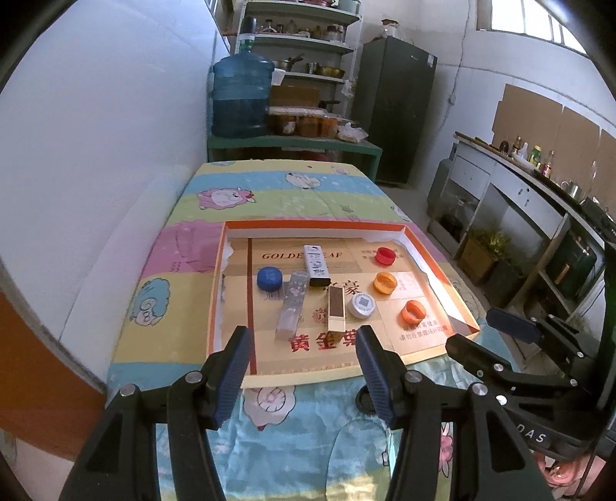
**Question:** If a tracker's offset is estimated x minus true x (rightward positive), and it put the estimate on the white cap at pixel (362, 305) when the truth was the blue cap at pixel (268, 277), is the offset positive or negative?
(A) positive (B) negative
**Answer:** A

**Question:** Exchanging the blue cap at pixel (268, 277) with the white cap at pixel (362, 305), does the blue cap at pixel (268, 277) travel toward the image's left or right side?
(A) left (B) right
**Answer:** B

